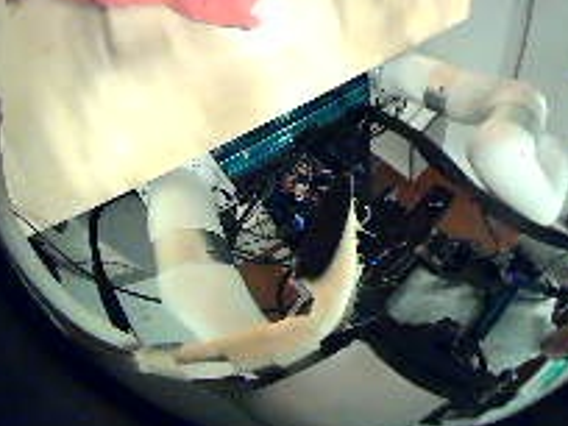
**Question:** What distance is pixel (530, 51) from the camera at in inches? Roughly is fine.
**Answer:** 13 inches, roughly.

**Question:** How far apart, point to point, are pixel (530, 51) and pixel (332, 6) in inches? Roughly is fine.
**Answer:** Around 42 inches, point to point.

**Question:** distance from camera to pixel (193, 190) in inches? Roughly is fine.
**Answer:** Pixel (193, 190) sits about 12 inches away.

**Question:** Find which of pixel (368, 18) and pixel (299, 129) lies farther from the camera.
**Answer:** Pixel (299, 129) is the more distant one.

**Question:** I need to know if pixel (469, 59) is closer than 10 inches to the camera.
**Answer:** No.

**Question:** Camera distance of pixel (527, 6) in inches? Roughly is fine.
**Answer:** Approximately 7 inches.

